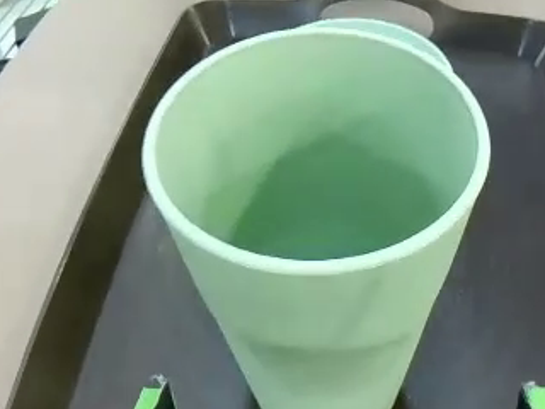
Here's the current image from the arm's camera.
In this photo, does the mint cup near (322, 225) lie less than 10 cm from the point the shot was taken from? Reply YES or NO.
NO
Check: the spot at (411, 145) nearer than 40 cm to camera? Reply YES or NO.
YES
Estimate the distance from the camera to the spot at (407, 406).
26.5 cm
distance from camera to the spot at (48, 128)?
42.0 cm
please estimate depth for the spot at (7, 21)
79.8 cm
Let me know the depth of the spot at (290, 234).
23.9 cm
